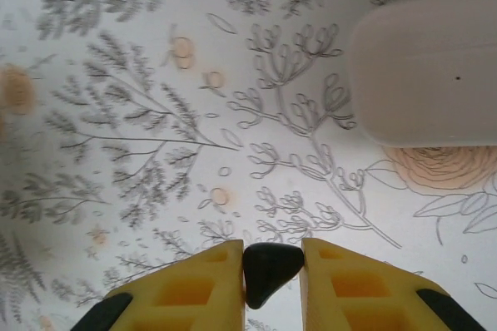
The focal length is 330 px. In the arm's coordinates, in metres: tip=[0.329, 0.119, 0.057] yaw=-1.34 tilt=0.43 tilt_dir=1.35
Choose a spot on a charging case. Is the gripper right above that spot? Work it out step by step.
Charging case: pixel (441, 64)
Going straight down, the gripper lands at: (272, 254)
Error right in the picture: about 0.040 m
Error up in the picture: about 0.053 m
Picture right, in the arm's axes = (cos(yaw), sin(yaw)) = (cos(-1.34), sin(-1.34)) = (0.229, -0.973)
Picture up, in the arm's axes = (-sin(yaw), cos(yaw)) = (0.973, 0.229)
Move = error right * picture right + error up * picture up = 0.040 * (0.229, -0.973) + 0.053 * (0.973, 0.229) = (0.061, -0.027) m
Target = tip + move = (0.329, 0.119) + (0.061, -0.027) = (0.390, 0.092) m
Distance to move = sqrt(0.061^2 + (-0.027)^2) = 0.067 m
Lined up (within 0.02 m)? 0.067 >= 0.02, so no
